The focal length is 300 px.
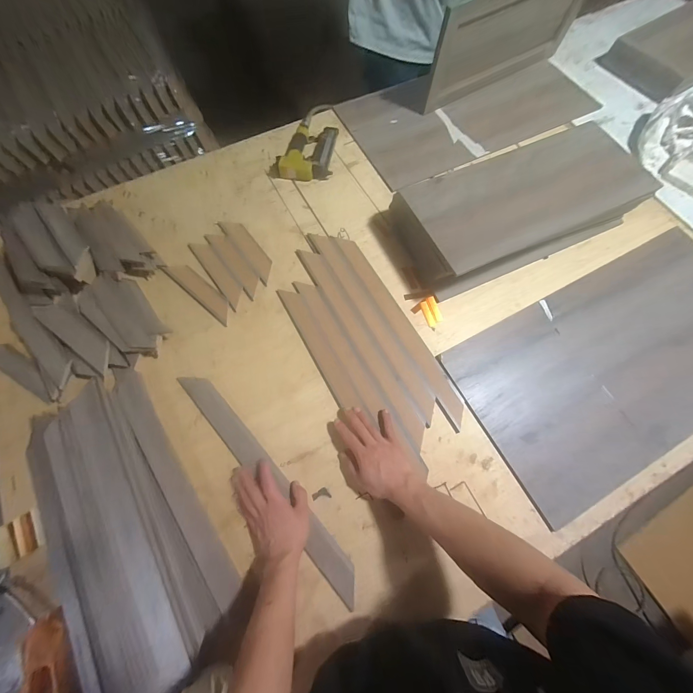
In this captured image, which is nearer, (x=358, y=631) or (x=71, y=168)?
(x=358, y=631)

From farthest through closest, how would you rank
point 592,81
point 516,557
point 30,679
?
point 592,81 > point 30,679 > point 516,557

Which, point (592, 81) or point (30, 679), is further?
point (592, 81)

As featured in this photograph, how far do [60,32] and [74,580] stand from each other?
1867 mm

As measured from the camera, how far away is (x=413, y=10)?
85.3cm

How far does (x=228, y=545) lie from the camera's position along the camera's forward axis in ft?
1.707

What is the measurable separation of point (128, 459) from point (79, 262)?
43.1cm

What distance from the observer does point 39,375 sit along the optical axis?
1.987 feet

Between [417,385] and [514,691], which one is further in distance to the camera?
[417,385]

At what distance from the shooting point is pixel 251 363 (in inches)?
25.04

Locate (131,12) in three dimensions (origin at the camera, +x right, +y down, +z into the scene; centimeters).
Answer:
(-89.3, -138.7, 123.5)

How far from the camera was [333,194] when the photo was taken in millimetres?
788

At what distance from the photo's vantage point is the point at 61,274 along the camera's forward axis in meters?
0.637

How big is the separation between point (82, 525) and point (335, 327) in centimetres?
54.8

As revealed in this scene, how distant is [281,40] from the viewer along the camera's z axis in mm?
1968

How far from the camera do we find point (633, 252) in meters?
0.722

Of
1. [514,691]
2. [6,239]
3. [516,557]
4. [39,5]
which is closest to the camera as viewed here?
[514,691]

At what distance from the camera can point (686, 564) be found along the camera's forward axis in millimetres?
1285

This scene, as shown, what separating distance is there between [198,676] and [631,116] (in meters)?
1.745

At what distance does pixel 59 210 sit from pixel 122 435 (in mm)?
550

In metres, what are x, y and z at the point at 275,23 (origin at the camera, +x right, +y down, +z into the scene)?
(-0.461, -2.086, 1.925)

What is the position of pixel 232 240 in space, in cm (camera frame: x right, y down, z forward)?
(-28.5, -26.4, 74.1)

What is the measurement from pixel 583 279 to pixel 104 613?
44.83 inches
